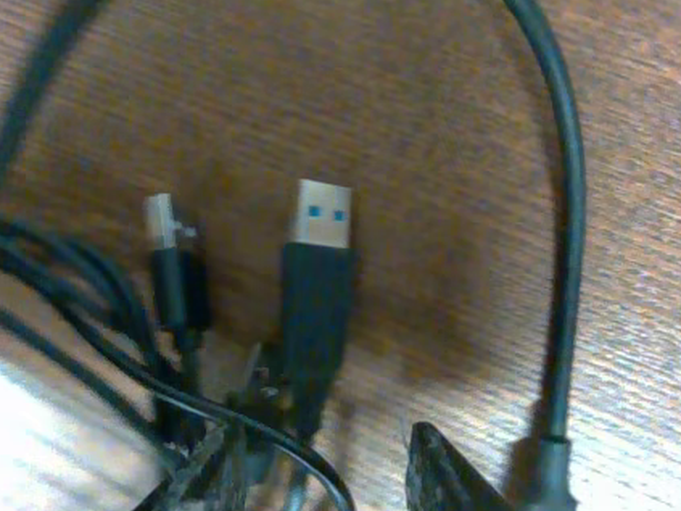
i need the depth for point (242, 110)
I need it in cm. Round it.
12 cm
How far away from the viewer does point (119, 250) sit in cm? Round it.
12 cm
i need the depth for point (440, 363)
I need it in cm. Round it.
11 cm
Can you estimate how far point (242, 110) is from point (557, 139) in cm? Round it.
7 cm
